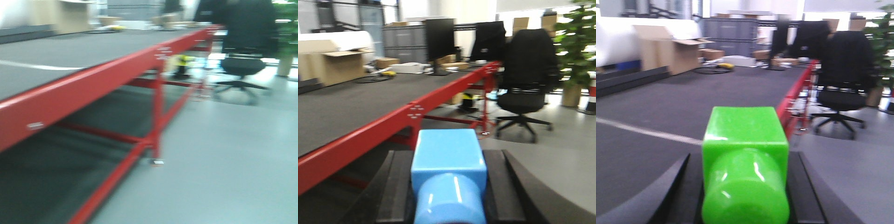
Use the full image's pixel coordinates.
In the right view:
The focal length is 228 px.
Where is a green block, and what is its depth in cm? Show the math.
Pixel: (745, 135)
Edge pixels: (703, 165), (787, 165)
Span in the image = 787 - 703 = 84 px
Real span ~ 3.3 cm
Depth = focal length * real span / span in the image = 228 * 3.3 / 84 = 9.0 cm
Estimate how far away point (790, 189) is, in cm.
8.8
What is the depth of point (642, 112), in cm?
97.6
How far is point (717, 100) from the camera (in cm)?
106.4
